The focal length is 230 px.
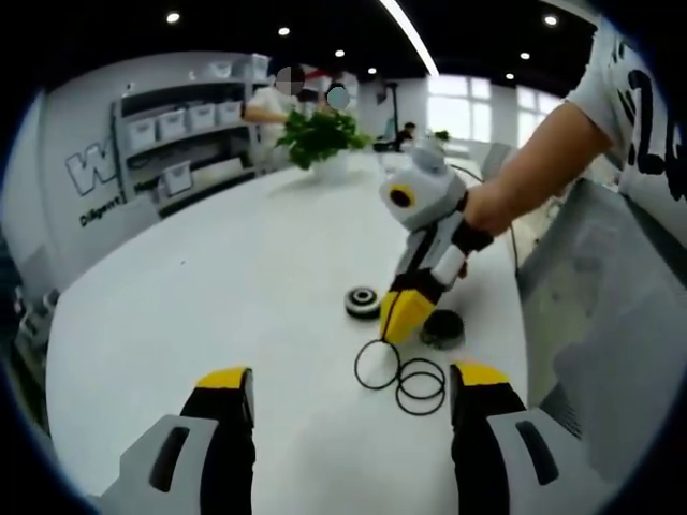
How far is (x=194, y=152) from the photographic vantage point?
1.954 meters

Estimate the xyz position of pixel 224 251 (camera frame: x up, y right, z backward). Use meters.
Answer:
(0.026, -0.254, -0.419)

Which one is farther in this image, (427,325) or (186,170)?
(186,170)

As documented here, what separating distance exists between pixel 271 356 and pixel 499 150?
1.231m

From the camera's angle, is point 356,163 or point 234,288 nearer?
point 234,288

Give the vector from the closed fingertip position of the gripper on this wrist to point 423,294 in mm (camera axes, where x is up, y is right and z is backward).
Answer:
(34, 57, -64)

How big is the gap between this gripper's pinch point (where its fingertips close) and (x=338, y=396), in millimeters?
80

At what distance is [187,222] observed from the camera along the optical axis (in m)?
0.645

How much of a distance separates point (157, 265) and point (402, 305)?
1.760ft

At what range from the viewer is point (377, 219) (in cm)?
48.8

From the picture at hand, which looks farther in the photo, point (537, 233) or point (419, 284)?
point (537, 233)

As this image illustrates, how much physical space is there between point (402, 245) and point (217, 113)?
2.353m

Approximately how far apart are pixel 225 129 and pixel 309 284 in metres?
2.413

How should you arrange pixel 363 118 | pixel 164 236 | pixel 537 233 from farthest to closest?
pixel 363 118, pixel 537 233, pixel 164 236

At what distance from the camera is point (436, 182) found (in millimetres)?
193

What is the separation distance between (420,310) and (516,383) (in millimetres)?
129

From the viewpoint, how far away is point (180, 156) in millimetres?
1821

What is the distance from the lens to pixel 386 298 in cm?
21.4

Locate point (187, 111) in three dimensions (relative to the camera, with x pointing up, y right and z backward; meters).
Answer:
(1.422, -1.503, -1.354)

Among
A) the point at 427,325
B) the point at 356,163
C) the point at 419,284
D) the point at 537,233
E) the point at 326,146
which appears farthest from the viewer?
the point at 537,233

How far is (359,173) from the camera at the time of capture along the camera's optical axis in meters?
0.982

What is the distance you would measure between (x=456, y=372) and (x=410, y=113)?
5128 millimetres

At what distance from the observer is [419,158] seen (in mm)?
200

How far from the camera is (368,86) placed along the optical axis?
385.1 centimetres

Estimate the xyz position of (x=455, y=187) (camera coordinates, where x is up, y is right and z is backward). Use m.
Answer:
(0.076, 0.104, -0.198)

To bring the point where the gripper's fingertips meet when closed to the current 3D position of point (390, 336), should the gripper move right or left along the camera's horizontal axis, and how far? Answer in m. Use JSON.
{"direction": "right", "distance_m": 0.030}

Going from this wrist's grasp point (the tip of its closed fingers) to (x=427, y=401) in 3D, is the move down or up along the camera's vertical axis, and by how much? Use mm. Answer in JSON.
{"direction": "down", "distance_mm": 57}
